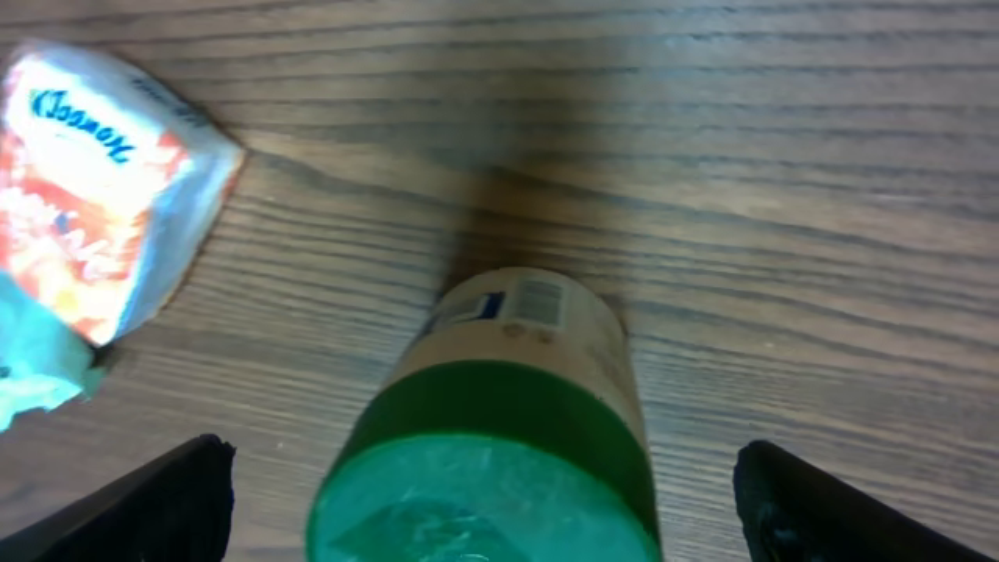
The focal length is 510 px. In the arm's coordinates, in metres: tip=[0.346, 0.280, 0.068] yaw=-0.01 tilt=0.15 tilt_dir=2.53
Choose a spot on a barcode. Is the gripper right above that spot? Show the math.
Barcode: at (536, 306)
Going straight down, the gripper lands at: (494, 464)
Error right in the image ≈ 0.005 m
Error up in the image ≈ 0.015 m
Image right, in the arm's axes = (cos(yaw), sin(yaw)) = (cos(-0.01), sin(-0.01)) = (1.000, -0.010)
Image up, in the arm's axes = (-sin(yaw), cos(yaw)) = (0.010, 1.000)
Move = error right * image right + error up * image up = 0.005 * (1.000, -0.010) + 0.015 * (0.010, 1.000) = (0.005, 0.015) m
Goal = tip + move = (0.346, 0.280) + (0.005, 0.015) = (0.351, 0.295) m
Length of the move = sqrt(0.005^2 + 0.015^2) = 0.016 m
Lined up (within 0.02 m)? 0.016 < 0.02, so yes
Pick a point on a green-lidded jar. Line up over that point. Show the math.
Green-lidded jar: at (490, 470)
Going straight down, the gripper lands at: (494, 464)
Error right in the image ≈ 0.001 m
Error up in the image ≈ 0.009 m
Image right, in the arm's axes = (cos(yaw), sin(yaw)) = (cos(-0.01), sin(-0.01)) = (1.000, -0.010)
Image up, in the arm's axes = (-sin(yaw), cos(yaw)) = (0.010, 1.000)
Move = error right * image right + error up * image up = 0.001 * (1.000, -0.010) + 0.009 * (0.010, 1.000) = (0.001, 0.009) m
Goal = tip + move = (0.346, 0.280) + (0.001, 0.009) = (0.347, 0.289) m
Length of the move = sqrt(0.001^2 + 0.009^2) = 0.009 m
Already lined up (within 0.02 m)? 0.009 < 0.02, so yes
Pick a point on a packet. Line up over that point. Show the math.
Packet: at (119, 163)
Going straight down, the gripper lands at: (494, 464)
Error right in the image ≈ -0.104 m
Error up in the image ≈ 0.049 m
Image right, in the arm's axes = (cos(yaw), sin(yaw)) = (cos(-0.01), sin(-0.01)) = (1.000, -0.010)
Image up, in the arm's axes = (-sin(yaw), cos(yaw)) = (0.010, 1.000)
Move = error right * image right + error up * image up = -0.104 * (1.000, -0.010) + 0.049 * (0.010, 1.000) = (-0.104, 0.050) m
Goal = tip + move = (0.346, 0.280) + (-0.104, 0.050) = (0.242, 0.330) m
Length of the move = sqrt((-0.104)^2 + 0.050^2) = 0.115 m
Already lined up (within 0.02 m)? 0.115 >= 0.02, so no
